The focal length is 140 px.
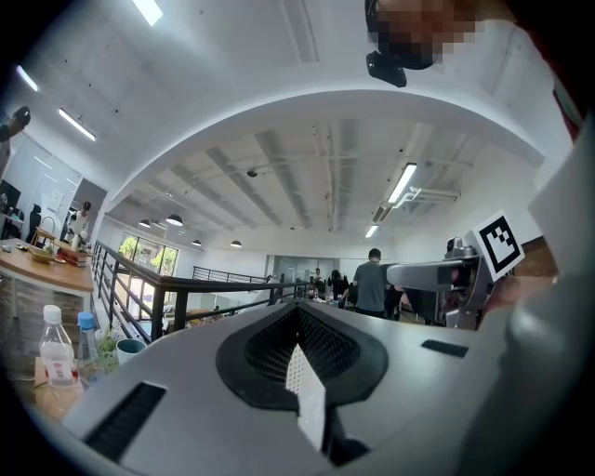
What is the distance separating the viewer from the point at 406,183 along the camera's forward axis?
6.888ft

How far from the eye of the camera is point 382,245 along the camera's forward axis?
5.477m

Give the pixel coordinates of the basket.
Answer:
[301,374]

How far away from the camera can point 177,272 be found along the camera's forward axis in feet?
20.317

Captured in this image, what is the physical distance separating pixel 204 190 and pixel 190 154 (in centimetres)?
370.4

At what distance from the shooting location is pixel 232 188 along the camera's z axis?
13.665 feet

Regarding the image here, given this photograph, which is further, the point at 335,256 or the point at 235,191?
the point at 335,256

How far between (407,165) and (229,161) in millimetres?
3773

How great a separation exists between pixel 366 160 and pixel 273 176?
230.9 centimetres

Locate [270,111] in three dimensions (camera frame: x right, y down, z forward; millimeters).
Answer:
(-179, -852, 768)

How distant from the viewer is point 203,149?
106.6cm

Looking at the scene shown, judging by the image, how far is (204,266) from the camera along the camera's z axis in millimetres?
6576

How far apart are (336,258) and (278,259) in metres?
2.600

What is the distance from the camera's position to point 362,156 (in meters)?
2.393

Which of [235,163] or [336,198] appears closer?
[235,163]

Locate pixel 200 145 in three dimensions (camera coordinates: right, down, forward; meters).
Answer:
(-0.885, -0.834, 1.020)

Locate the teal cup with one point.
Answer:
(128, 349)

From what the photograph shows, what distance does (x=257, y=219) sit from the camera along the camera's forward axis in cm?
645.0

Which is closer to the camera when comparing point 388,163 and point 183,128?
point 183,128
